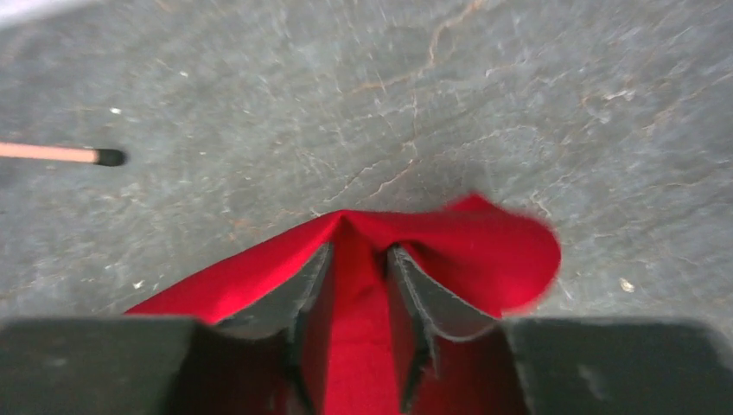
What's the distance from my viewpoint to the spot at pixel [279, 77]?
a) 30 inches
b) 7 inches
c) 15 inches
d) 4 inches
c

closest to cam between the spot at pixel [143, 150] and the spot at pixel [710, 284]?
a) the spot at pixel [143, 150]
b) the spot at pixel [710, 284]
b

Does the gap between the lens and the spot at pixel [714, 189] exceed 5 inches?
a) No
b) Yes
b

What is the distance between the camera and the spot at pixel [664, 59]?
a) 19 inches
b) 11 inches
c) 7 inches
b

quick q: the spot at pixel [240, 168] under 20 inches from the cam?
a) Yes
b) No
a

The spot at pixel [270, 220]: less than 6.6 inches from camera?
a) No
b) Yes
a

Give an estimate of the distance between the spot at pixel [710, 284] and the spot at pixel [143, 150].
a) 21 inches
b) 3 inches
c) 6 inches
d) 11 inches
a

